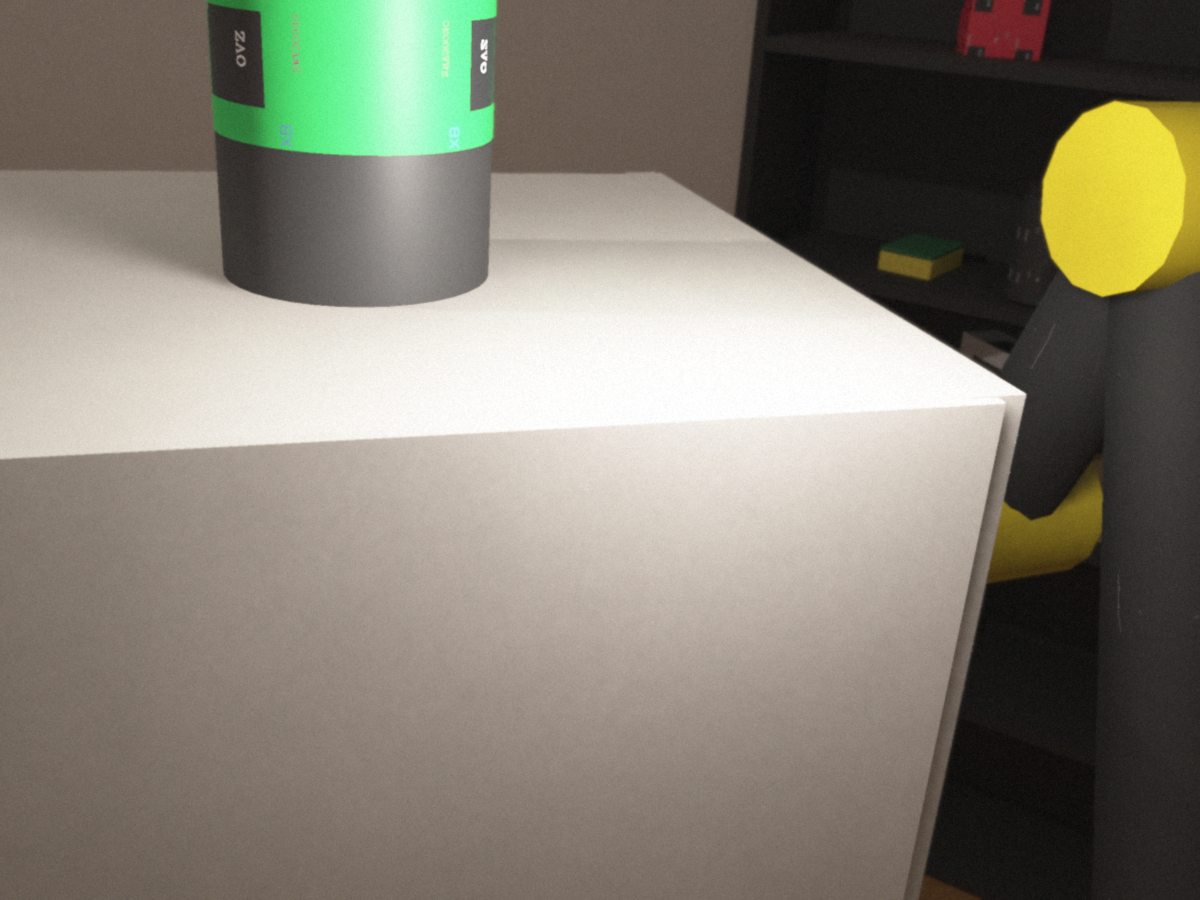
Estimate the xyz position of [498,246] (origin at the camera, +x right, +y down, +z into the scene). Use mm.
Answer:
(-33, -65, 394)

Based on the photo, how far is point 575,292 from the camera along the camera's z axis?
35.1cm

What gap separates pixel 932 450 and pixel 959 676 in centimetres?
7.2

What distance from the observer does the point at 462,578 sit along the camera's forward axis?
265 mm

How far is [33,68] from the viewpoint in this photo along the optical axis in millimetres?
2763

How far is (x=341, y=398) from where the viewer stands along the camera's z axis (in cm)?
26.5

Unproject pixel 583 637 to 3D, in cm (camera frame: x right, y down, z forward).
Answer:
(-0.4, 4.3, 28.1)

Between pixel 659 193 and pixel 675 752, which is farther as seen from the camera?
pixel 659 193

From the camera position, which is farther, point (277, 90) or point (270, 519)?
point (277, 90)

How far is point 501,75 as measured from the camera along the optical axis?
3005mm

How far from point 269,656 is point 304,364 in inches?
2.66

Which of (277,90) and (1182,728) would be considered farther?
(1182,728)

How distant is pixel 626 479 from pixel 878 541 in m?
0.068

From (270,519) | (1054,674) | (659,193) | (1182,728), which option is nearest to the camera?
(270,519)

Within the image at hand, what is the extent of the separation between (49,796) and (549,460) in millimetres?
126

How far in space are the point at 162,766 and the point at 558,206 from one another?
0.261 metres

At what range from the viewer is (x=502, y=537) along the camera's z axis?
0.264m

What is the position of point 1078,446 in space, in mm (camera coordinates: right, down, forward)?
(174, -1, 446)

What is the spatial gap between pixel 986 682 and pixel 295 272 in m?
1.647

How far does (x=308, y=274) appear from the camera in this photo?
322mm

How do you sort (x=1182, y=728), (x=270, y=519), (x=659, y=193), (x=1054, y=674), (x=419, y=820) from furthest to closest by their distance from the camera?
(x=1054, y=674), (x=659, y=193), (x=1182, y=728), (x=419, y=820), (x=270, y=519)

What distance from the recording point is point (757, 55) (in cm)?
159.1

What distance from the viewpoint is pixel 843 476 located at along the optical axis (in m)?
0.283
